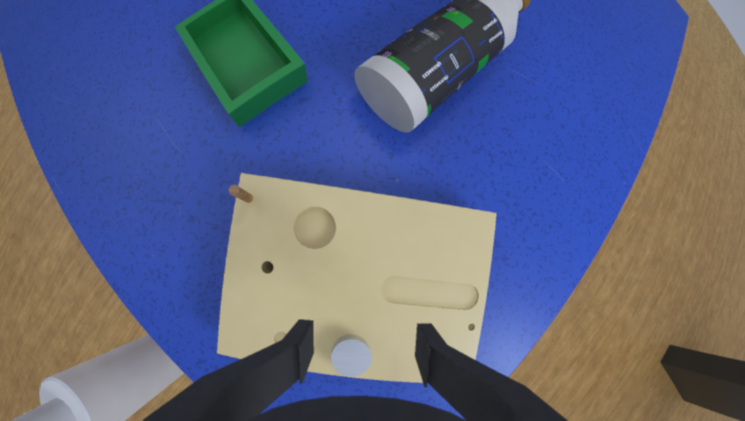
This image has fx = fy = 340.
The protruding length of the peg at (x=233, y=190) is 35 millimetres.
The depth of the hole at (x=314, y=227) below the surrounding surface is 8 millimetres.
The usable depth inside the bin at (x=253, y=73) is 24 millimetres.
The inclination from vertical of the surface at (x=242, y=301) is 90°.
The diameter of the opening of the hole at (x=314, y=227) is 30 millimetres.
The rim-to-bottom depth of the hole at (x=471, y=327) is 4 millimetres.
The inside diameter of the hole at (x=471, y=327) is 6 millimetres.
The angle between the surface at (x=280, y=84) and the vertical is 1°.
